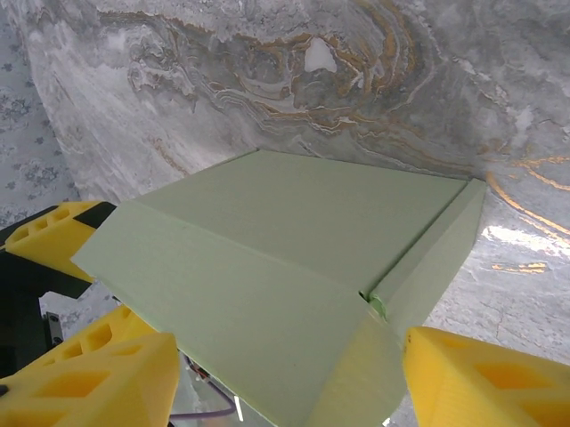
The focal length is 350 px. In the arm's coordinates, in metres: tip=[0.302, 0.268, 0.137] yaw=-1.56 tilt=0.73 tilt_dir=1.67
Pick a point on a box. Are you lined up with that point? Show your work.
Box: at (285, 285)
Spot straight below the gripper: (296, 339)
Offset right in the image ~ -0.016 m
Offset up in the image ~ 0.002 m
Image right, in the arm's axes = (cos(yaw), sin(yaw)) = (cos(-1.56), sin(-1.56)) = (0.011, -1.000)
Image up, in the arm's axes = (-sin(yaw), cos(yaw)) = (1.000, 0.011)
Move = offset right * image right + offset up * image up = -0.016 * (0.011, -1.000) + 0.002 * (1.000, 0.011) = (0.002, 0.016) m
Target = tip + move = (0.302, 0.268) + (0.002, 0.016) = (0.304, 0.284) m
Distance to move = sqrt(0.002**2 + 0.016**2) = 0.016 m
Lined up (within 0.02 m)? 0.016 < 0.02, so yes
